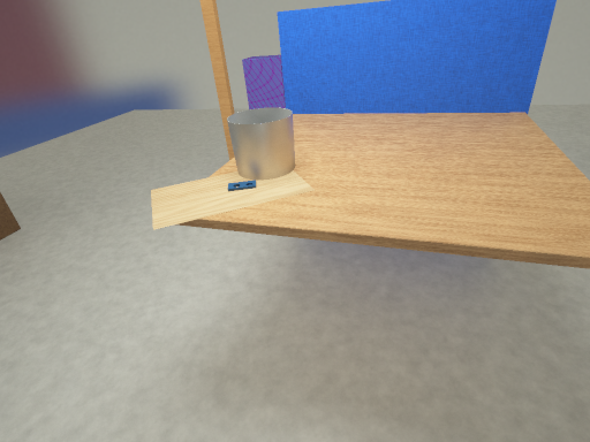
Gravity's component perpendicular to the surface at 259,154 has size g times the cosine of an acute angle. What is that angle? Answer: 88°
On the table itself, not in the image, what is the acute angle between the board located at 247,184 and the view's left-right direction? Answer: 7°
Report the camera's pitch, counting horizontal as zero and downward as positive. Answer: 30°
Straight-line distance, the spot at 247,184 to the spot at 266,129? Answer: 7.0 in
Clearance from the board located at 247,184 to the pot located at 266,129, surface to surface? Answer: 0.7 in
